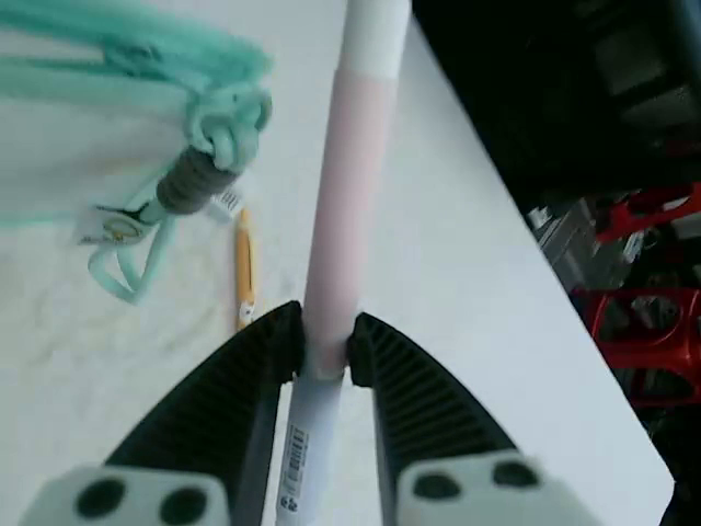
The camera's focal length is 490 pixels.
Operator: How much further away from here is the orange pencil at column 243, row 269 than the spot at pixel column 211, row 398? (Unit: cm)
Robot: 23.7 cm
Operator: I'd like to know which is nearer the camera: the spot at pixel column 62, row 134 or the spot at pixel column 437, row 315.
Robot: the spot at pixel column 62, row 134
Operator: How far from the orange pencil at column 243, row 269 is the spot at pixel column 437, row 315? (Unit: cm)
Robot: 17.4 cm
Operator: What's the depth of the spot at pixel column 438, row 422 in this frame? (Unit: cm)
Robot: 9.6 cm
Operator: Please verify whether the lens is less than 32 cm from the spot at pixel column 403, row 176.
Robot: no
